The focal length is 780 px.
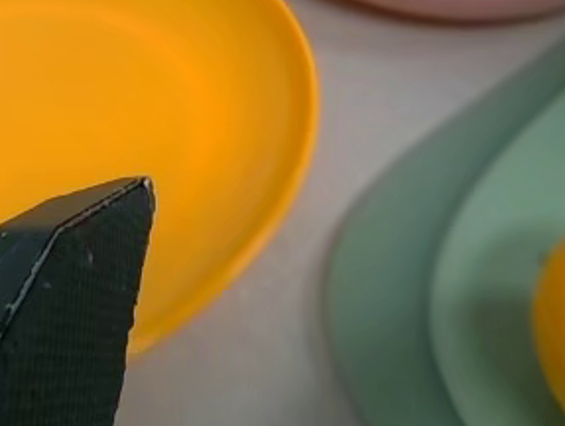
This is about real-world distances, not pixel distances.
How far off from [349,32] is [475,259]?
10.3 cm

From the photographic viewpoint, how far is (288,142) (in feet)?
0.710

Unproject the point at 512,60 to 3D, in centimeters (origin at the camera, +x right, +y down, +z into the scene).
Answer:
(7.8, -5.1, 25.4)

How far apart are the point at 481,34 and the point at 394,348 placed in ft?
0.422

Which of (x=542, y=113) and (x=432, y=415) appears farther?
(x=542, y=113)

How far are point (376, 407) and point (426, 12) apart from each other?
5.65 inches

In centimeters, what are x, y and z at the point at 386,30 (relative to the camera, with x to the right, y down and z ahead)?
(3.7, -6.4, 26.6)

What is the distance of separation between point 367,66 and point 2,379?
0.672 feet

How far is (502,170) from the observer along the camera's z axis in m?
0.218

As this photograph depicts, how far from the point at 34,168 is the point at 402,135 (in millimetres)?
108

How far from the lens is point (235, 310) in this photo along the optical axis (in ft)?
0.652

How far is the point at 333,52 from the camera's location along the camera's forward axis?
10.19 inches

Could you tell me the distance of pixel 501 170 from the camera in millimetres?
218

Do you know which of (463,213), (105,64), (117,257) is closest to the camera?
(117,257)

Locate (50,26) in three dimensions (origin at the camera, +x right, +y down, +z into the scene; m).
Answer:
(-0.079, -0.063, 0.266)

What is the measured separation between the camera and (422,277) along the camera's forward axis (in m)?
0.198

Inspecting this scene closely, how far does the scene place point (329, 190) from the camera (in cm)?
22.0

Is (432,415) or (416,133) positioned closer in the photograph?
(432,415)

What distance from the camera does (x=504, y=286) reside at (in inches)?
7.60

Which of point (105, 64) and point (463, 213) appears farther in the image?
point (105, 64)

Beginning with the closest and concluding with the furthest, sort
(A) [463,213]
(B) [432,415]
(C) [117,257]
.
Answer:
(C) [117,257] → (B) [432,415] → (A) [463,213]

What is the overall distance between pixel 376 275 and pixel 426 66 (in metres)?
0.088

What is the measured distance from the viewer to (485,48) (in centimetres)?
25.9
